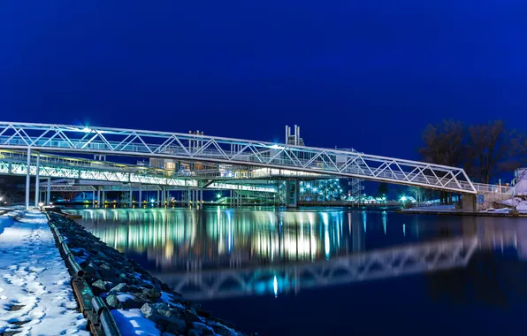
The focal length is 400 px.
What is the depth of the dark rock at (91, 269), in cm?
814.5
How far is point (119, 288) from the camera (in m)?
6.887
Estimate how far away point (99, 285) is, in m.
6.848
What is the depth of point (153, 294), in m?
7.117
